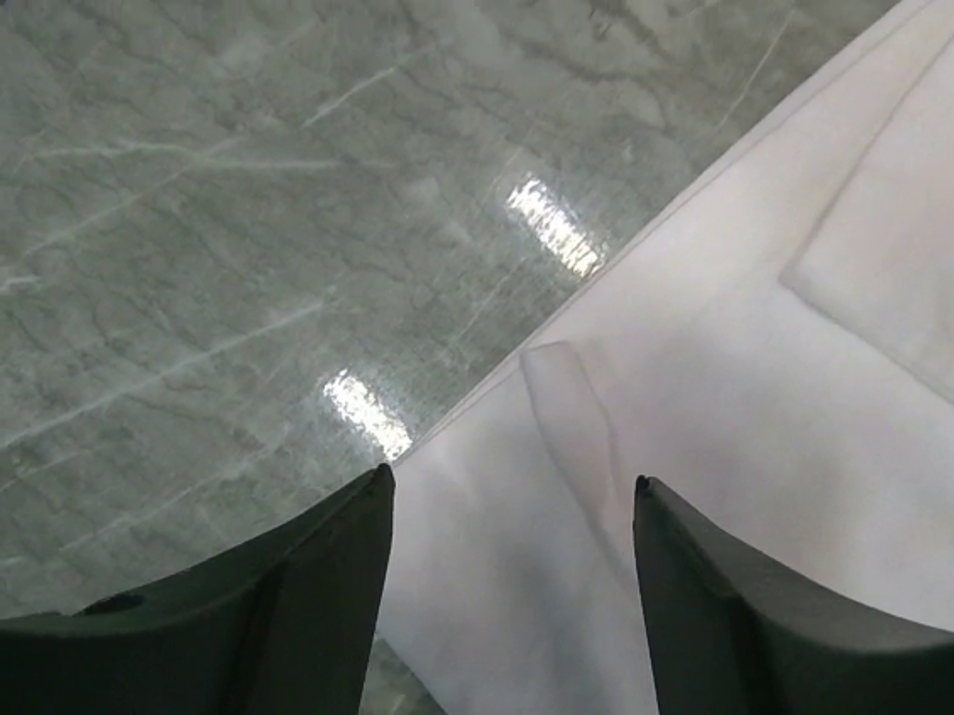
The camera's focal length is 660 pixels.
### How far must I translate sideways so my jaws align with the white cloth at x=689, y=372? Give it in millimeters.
Right: 47 millimeters

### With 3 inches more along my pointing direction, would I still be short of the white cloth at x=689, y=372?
No

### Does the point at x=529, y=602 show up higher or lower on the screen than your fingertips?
Lower

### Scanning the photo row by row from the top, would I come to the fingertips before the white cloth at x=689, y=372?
No

